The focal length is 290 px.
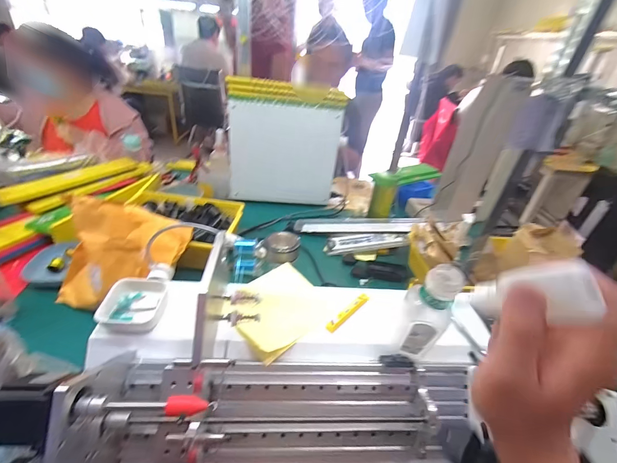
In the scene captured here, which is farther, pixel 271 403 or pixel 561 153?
pixel 561 153

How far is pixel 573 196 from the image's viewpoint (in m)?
1.885

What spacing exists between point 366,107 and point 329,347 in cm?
250.8

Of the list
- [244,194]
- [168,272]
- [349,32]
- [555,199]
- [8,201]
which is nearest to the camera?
[168,272]

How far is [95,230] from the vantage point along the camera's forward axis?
540 mm

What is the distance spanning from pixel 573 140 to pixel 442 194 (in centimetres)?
201.5

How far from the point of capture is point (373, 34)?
2205 mm

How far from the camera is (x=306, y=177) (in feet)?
3.359

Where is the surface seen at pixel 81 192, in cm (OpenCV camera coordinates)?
(-66.4, -11.6, 86.1)

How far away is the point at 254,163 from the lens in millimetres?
996

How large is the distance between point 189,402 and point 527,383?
30.5cm

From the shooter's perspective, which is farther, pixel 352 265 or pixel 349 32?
pixel 349 32

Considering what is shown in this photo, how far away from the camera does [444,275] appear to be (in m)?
0.355

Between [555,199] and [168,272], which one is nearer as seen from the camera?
[168,272]

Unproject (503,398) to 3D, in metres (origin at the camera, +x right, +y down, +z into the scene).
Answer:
(0.129, 0.110, 0.194)

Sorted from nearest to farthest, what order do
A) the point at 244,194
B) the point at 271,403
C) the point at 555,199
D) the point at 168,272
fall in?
the point at 271,403, the point at 168,272, the point at 244,194, the point at 555,199

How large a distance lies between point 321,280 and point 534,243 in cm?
48.9

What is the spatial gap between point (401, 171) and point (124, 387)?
1.097 metres

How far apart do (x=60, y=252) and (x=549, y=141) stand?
989mm

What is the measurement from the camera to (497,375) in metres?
0.198

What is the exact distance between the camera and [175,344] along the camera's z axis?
1.373ft

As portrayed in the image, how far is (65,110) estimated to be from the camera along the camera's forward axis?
49.25 inches

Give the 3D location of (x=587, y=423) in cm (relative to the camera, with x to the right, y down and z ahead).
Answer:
(33.1, 22.7, 34.8)
